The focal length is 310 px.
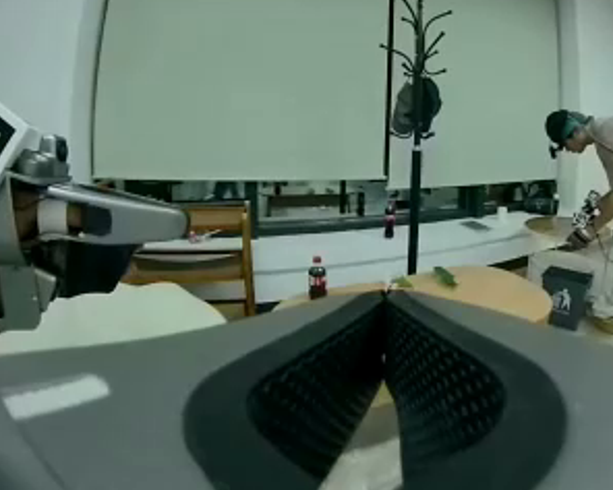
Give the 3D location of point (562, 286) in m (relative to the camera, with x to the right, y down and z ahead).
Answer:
(1.330, 0.324, 1.404)

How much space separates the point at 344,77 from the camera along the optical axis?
1698mm

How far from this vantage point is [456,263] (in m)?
2.036

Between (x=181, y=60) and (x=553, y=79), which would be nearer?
(x=181, y=60)

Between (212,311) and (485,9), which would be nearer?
(212,311)

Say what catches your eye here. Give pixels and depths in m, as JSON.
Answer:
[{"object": "coffee table", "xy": [481, 290], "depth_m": 1.129}]

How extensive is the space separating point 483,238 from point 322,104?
56.77 inches

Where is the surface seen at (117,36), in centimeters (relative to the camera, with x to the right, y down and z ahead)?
(-114.0, -104.9, 144.4)

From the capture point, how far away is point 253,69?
1.615 meters

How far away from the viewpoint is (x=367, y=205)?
94.97 inches

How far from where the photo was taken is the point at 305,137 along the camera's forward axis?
70.55 inches

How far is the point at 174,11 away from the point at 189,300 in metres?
1.503

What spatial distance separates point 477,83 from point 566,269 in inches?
56.12

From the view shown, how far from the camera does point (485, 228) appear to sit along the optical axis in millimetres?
2016

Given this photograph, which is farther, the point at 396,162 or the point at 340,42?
the point at 396,162

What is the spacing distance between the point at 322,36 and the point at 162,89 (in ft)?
3.208

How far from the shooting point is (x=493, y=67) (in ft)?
5.869

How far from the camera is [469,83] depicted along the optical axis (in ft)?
5.909
